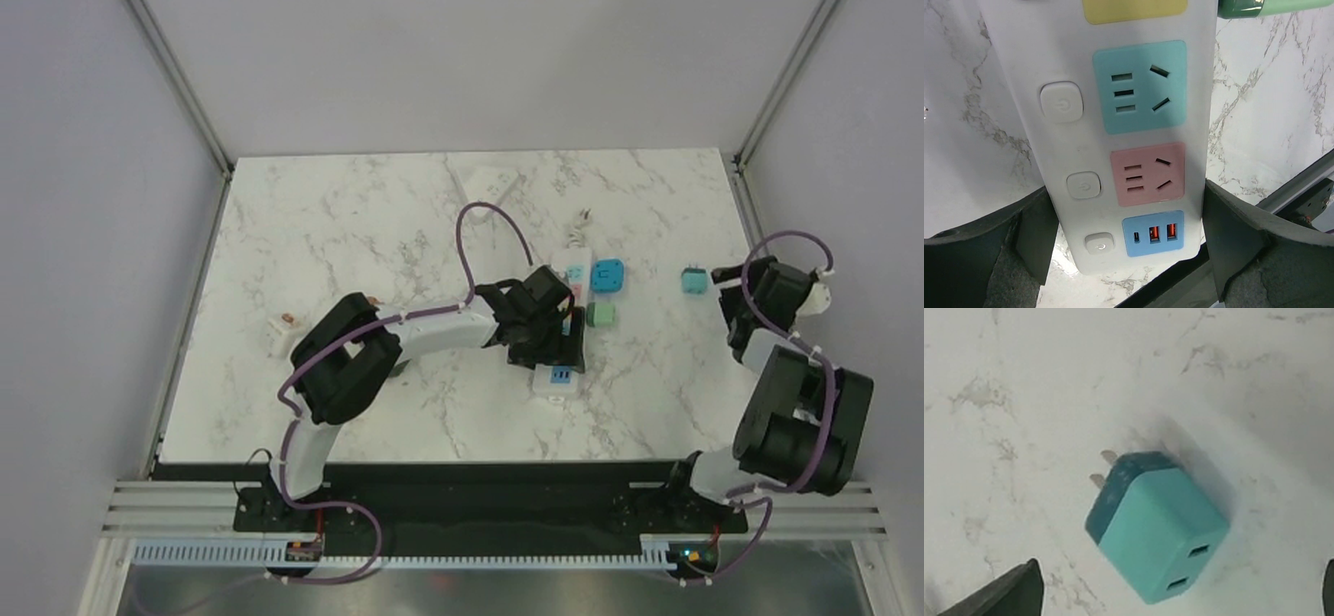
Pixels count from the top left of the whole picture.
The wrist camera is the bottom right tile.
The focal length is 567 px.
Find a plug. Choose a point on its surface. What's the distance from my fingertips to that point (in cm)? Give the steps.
Where the fingertips would meet: at (1181, 577), depth: about 14.9 cm
Plug: at (1157, 524), depth: about 20.1 cm
Ahead = object depth - fingertip depth = 20.1 - 14.9 = 5.2 cm
Right of the fingertips: about -0.9 cm
Down from the fingertips: about -1.2 cm
Total distance = sqrt(ahead^2 + right^2 + down^2) = sqrt(5.2^2 + (-0.9)^2 + (-1.2)^2) = 5.4 cm
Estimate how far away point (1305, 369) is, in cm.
18.4
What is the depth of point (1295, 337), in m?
0.185
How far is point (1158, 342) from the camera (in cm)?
22.6
